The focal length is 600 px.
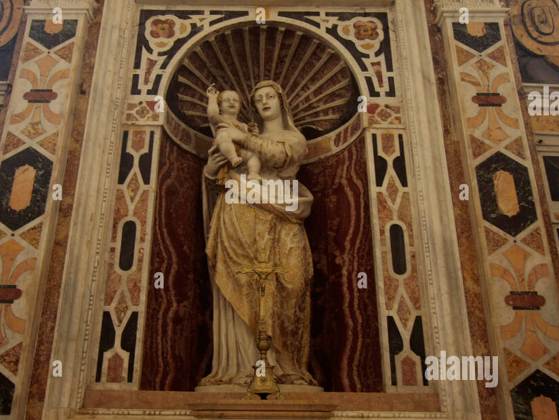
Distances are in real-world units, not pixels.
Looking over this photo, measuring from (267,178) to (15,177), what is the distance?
2.30 meters

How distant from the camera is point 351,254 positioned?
5.81 meters

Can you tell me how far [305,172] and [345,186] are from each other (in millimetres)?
667

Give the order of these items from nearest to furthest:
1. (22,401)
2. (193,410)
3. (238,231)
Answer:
(193,410) < (22,401) < (238,231)

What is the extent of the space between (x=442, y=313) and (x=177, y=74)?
3.60 metres

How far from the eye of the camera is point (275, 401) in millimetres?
3874

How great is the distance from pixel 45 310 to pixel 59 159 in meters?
1.38

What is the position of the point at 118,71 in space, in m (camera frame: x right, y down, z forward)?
(-1.63, -1.39, 6.05)

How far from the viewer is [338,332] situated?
5.73 m

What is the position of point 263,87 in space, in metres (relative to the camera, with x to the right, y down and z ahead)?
(-0.16, -1.26, 6.23)

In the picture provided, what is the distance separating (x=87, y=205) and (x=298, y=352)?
2306mm

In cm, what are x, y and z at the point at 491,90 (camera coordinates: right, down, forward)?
(204, -115, 589)

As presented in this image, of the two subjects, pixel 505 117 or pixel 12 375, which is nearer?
pixel 12 375

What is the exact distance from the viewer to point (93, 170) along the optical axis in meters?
5.51

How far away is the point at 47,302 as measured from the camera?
16.4 ft

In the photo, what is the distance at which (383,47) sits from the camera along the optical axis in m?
6.38

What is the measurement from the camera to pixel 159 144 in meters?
5.86

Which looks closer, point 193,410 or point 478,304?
point 193,410

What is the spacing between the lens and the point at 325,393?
16.0 feet

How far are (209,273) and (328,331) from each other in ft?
4.32

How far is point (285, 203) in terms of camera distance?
564 cm

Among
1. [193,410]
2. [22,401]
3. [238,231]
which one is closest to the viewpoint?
[193,410]

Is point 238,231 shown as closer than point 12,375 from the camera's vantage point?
No
